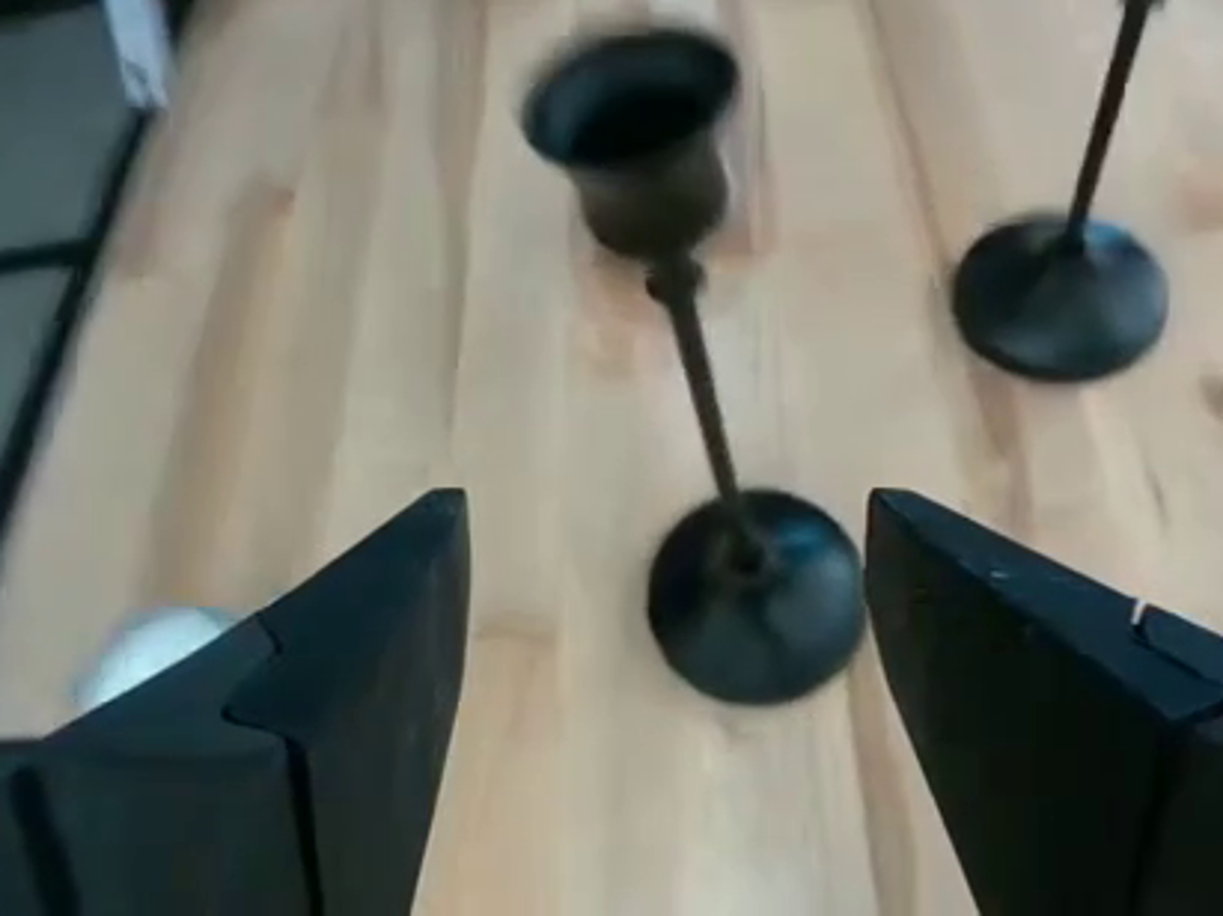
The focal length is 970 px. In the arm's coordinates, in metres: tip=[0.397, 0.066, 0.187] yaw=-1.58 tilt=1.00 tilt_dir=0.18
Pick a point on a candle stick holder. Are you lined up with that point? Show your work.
Candle stick holder: pixel (757, 605)
Going straight down, the gripper lands at: (837, 844)
Offset right in the image ≈ -0.014 m
Offset up in the image ≈ 0.064 m
Image right, in the arm's axes = (cos(yaw), sin(yaw)) = (cos(-1.58), sin(-1.58)) = (-0.009, -1.000)
Image up, in the arm's axes = (-sin(yaw), cos(yaw)) = (1.000, -0.009)
Move = offset right × image right + offset up × image up = -0.014 × (-0.009, -1.000) + 0.064 × (1.000, -0.009) = (0.064, 0.013) m
New position = tip + move = (0.397, 0.066) + (0.064, 0.013) = (0.461, 0.079) m
Distance to move = √(0.064² + 0.013²) = 0.065 m
Lined up (within 0.02 m)? 0.065 ≥ 0.02, so no
